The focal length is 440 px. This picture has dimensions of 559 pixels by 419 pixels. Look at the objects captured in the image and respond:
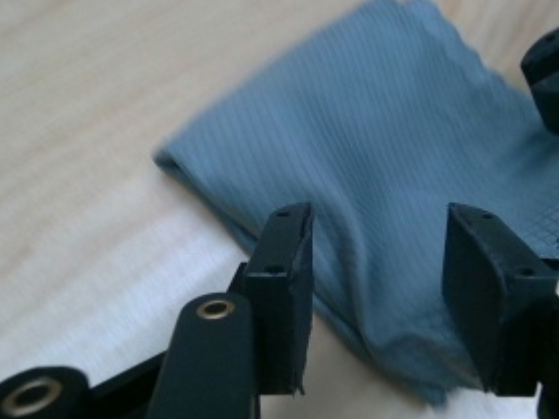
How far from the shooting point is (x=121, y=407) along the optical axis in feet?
0.215

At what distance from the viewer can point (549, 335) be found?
6.5cm

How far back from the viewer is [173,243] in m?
0.139

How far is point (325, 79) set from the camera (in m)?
0.154

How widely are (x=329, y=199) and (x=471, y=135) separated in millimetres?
73

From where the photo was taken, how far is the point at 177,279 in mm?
133

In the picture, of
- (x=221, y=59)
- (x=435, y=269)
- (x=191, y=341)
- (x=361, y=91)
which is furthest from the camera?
(x=221, y=59)

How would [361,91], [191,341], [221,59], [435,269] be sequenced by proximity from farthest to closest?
[221,59] → [361,91] → [435,269] → [191,341]

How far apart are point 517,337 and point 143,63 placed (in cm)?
16.1

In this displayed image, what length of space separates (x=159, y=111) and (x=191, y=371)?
124mm

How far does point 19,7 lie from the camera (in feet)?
0.619

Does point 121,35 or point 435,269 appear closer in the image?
point 435,269

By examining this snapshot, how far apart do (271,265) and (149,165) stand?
0.091 m

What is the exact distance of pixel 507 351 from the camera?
0.226 feet

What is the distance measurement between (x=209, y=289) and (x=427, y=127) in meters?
0.095

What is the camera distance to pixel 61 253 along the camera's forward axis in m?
0.137

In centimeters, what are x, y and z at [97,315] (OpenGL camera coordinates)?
(-5.0, -3.0, -12.8)

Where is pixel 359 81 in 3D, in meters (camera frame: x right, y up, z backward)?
(0.029, 0.046, -0.156)

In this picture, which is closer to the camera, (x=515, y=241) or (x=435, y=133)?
(x=515, y=241)

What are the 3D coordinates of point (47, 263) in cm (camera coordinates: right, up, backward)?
(-6.7, -1.6, -13.5)

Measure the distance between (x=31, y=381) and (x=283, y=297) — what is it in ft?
0.119

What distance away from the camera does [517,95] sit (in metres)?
0.165
